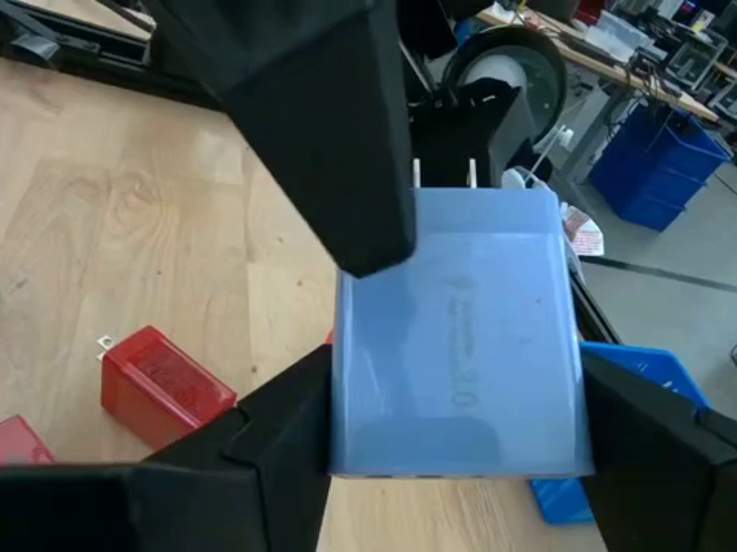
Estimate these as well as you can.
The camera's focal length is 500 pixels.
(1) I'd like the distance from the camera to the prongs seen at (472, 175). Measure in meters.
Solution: Approx. 0.140 meters
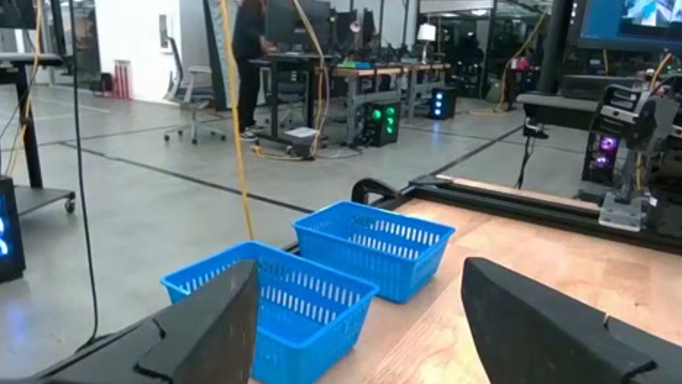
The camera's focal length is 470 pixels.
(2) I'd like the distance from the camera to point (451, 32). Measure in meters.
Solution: Approx. 5.991 meters
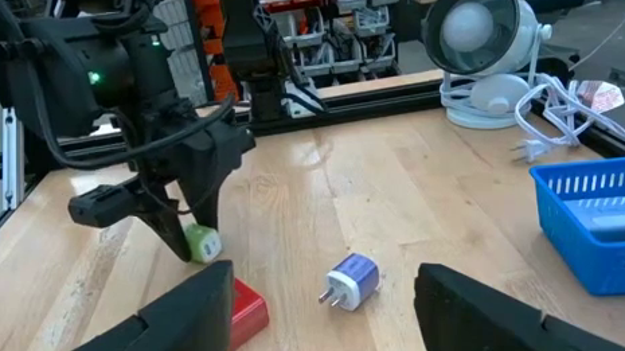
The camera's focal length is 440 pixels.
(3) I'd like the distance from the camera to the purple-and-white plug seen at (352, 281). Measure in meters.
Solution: Approx. 0.329 meters
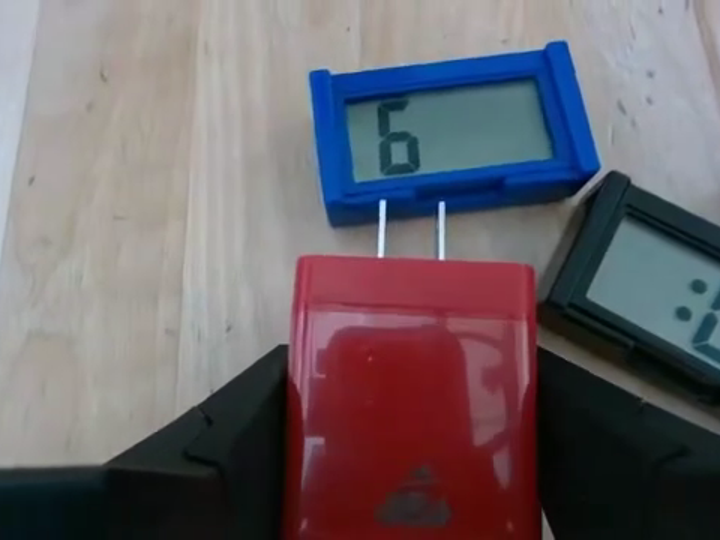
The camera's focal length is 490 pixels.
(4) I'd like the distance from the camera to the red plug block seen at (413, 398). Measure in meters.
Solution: Approx. 0.083 meters
